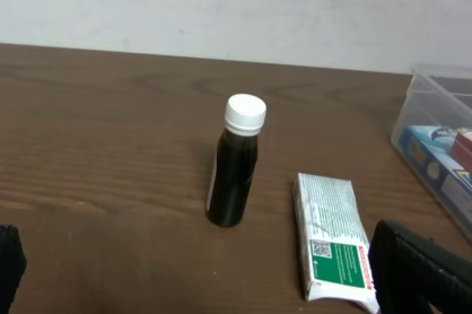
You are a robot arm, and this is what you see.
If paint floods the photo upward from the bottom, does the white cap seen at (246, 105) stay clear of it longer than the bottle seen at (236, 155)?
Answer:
yes
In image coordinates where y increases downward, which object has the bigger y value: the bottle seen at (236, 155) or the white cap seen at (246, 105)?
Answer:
the bottle
